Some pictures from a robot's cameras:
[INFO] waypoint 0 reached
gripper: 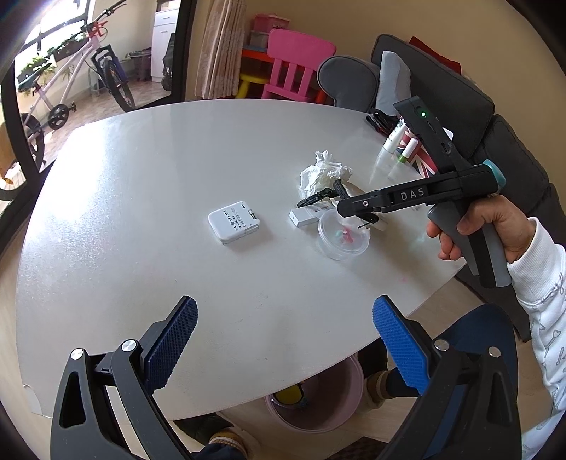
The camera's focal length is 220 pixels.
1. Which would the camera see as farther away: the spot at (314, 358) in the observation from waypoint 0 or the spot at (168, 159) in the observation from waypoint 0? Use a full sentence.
Depth comparison of the spot at (314, 358) in the observation from waypoint 0 and the spot at (168, 159) in the observation from waypoint 0: the farther is the spot at (168, 159) in the observation from waypoint 0.
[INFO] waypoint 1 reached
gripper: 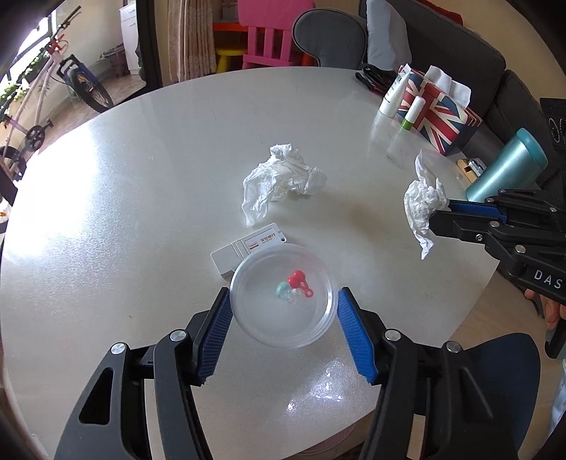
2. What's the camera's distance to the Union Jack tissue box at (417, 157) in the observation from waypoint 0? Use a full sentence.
Measured from the camera, the Union Jack tissue box at (417, 157) in the observation from waypoint 0 is 43.2 centimeters away.
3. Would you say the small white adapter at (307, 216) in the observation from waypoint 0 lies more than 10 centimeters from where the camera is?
yep
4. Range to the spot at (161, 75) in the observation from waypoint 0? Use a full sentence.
From where the picture was taken, the spot at (161, 75) in the observation from waypoint 0 is about 136.9 centimeters away.
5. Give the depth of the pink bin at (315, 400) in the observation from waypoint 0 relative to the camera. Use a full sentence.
The z-distance from the camera to the pink bin at (315, 400) in the observation from waypoint 0 is 47.2 centimeters.
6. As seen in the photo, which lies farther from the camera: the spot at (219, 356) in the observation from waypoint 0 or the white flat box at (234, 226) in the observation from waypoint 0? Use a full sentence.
Between the spot at (219, 356) in the observation from waypoint 0 and the white flat box at (234, 226) in the observation from waypoint 0, the one lying at greater depth is the white flat box at (234, 226) in the observation from waypoint 0.
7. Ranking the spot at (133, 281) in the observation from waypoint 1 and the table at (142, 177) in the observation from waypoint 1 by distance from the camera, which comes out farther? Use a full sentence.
Between the spot at (133, 281) in the observation from waypoint 1 and the table at (142, 177) in the observation from waypoint 1, the object deeper in the scene is the table at (142, 177) in the observation from waypoint 1.
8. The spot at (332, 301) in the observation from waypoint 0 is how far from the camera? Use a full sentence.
In camera coordinates, the spot at (332, 301) in the observation from waypoint 0 has a depth of 20.7 centimeters.
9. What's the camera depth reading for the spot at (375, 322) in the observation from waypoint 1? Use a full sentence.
Seen from the camera, the spot at (375, 322) in the observation from waypoint 1 lies at a depth of 8.5 centimeters.
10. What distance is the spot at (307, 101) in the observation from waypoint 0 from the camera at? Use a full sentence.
The spot at (307, 101) in the observation from waypoint 0 appears at a camera distance of 102.7 centimeters.
